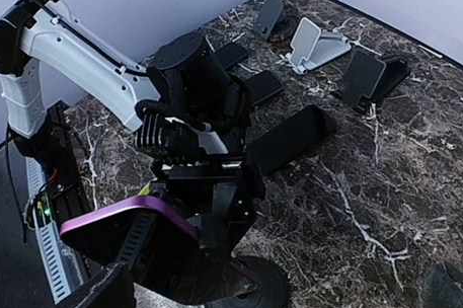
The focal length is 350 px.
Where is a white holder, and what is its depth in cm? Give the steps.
Location: (305, 42)
Edge pixels: (291, 41), (333, 59)
Span in the image = √((333 - 291)² + (59 - 41)²) = 46 px
Physical span ≈ 9.1 cm
Depth = focal length · physical span / span in the image = 350 · 9.1 / 46 = 69.2 cm
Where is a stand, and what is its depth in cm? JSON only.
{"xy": [371, 77], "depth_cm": 56.7}
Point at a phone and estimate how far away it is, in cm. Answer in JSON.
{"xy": [277, 148], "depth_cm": 56.0}
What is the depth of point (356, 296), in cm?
38.7
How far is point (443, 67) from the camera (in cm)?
62.3
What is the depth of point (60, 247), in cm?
48.9
